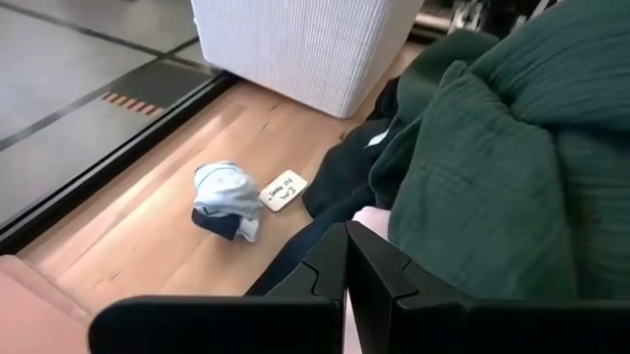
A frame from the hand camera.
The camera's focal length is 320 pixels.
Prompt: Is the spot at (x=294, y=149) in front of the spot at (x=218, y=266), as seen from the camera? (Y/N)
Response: N.

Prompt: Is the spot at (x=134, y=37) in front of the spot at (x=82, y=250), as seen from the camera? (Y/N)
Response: N.

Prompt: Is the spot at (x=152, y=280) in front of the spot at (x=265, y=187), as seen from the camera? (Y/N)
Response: Y.

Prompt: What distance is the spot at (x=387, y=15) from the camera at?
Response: 13.6 inches.

